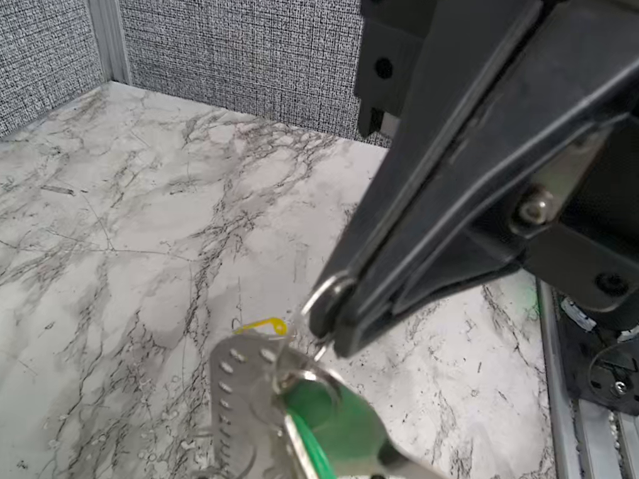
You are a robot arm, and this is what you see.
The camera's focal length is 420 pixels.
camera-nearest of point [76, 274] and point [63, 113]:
point [76, 274]
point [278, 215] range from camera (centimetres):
50
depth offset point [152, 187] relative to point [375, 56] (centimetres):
38
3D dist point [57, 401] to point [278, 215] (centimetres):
29
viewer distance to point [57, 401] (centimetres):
30
